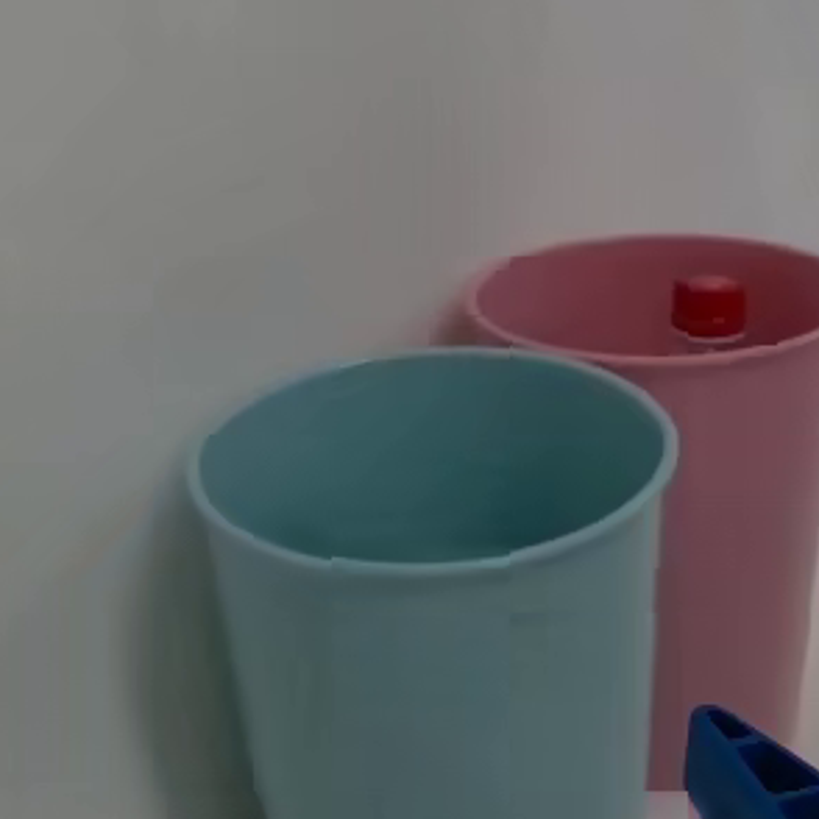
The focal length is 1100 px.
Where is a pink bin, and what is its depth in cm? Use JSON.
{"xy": [775, 463], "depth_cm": 44.2}
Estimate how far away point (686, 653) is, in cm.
47.6
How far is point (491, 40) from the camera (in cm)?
50.0
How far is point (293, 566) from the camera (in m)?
0.324
